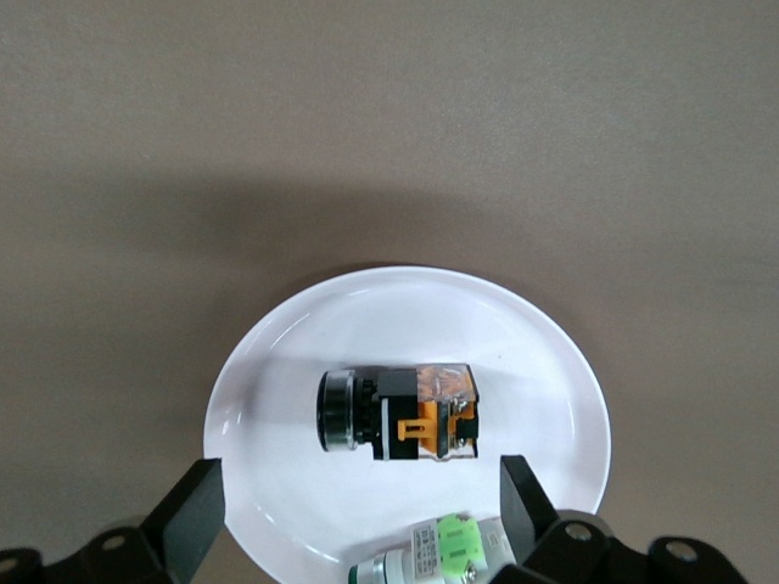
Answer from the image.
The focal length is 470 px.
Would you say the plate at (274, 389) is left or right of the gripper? Left
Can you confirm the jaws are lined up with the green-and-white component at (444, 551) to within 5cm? No
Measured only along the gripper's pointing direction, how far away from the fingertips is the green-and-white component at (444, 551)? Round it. 5cm
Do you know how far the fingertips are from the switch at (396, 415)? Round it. 3cm
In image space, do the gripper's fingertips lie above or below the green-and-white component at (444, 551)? Above
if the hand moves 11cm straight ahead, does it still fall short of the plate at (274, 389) No
